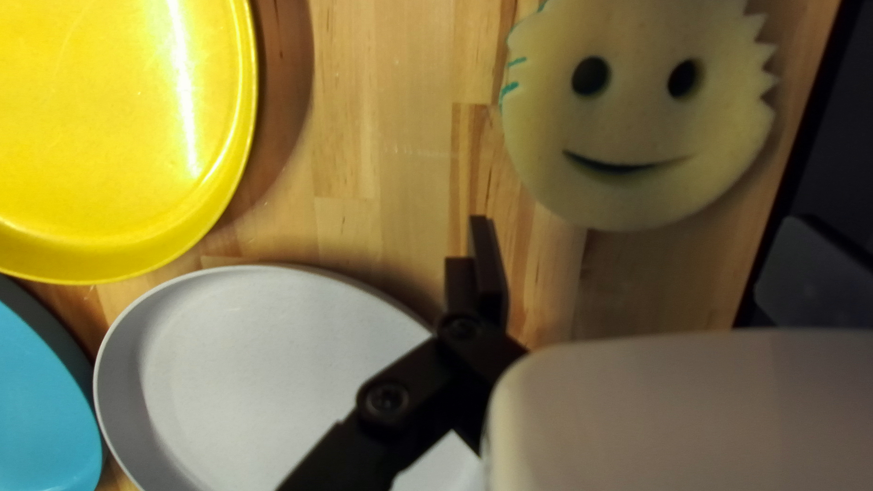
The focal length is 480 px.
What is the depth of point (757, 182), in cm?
22.3
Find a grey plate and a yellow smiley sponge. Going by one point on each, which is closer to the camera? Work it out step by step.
Grey plate: at (243, 350), depth ~ 29.6 cm
Yellow smiley sponge: at (638, 116), depth ~ 18.1 cm
Comparison: 18.1 < 29.6
Closer: yellow smiley sponge
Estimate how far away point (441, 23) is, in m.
0.209
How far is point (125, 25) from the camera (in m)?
0.221
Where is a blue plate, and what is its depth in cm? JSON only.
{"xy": [50, 433], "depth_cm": 34.7}
